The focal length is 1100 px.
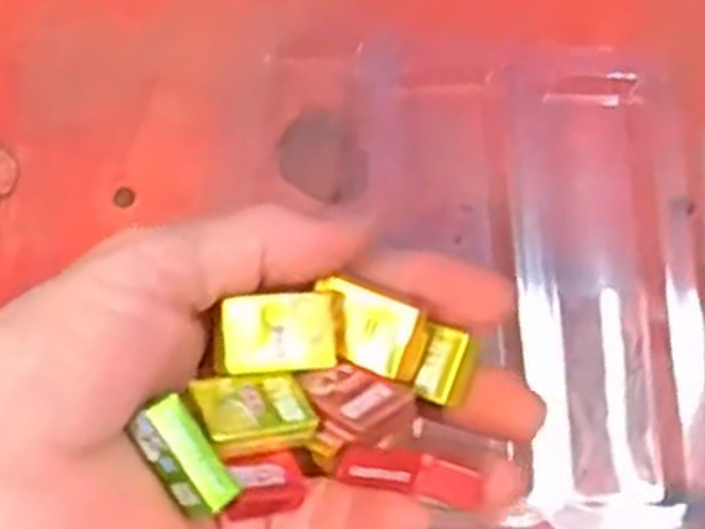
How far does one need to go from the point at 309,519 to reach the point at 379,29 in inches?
6.39

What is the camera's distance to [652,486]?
29.9 cm

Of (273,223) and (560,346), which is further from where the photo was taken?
(560,346)

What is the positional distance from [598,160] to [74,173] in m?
0.152

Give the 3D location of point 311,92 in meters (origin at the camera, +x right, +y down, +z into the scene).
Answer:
(-0.012, -0.051, 0.325)

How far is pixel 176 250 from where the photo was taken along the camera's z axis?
0.221 m

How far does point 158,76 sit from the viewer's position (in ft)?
1.069

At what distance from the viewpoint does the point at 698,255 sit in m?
0.319

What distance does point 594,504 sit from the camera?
298 millimetres

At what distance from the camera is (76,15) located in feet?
1.081

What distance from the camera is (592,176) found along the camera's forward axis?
0.325m

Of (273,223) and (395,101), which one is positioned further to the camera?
(395,101)

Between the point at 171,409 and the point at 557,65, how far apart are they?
0.583 ft

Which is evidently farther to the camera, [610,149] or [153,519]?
[610,149]

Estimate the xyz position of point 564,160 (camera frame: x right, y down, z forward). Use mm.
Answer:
(61, -30, 325)

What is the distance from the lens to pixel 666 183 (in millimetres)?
325

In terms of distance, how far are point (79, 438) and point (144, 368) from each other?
0.019 metres

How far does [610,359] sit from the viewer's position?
0.311 metres

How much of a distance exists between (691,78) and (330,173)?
0.370 ft

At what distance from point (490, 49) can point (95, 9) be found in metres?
0.119

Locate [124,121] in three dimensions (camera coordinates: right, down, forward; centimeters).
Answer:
(-6.7, -4.3, 32.1)
